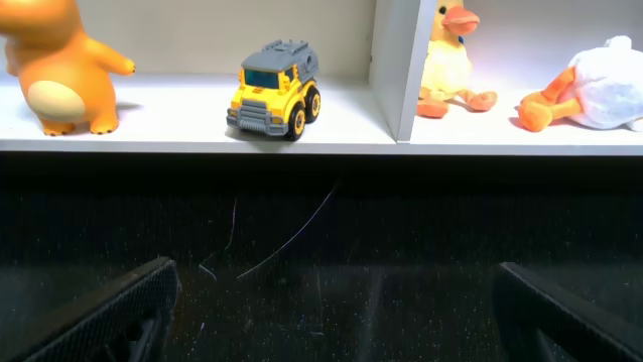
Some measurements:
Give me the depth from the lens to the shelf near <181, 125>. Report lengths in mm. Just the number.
313

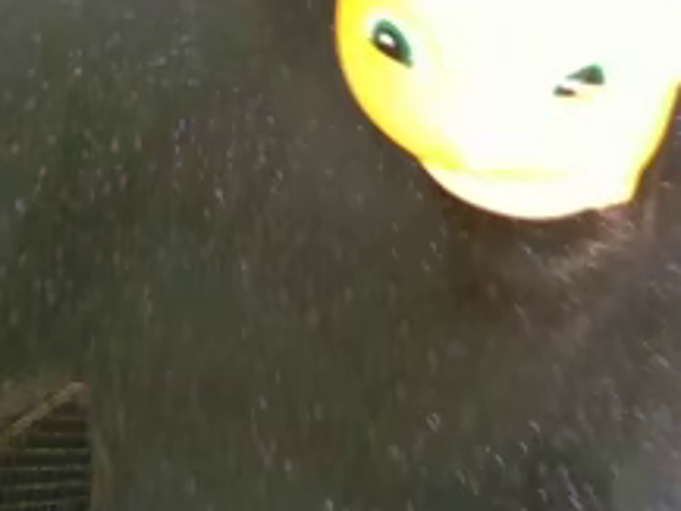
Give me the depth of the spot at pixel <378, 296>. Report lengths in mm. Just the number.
274

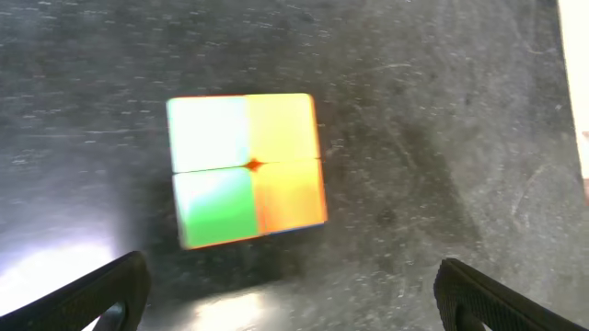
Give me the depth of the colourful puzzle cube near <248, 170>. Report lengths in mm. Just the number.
103

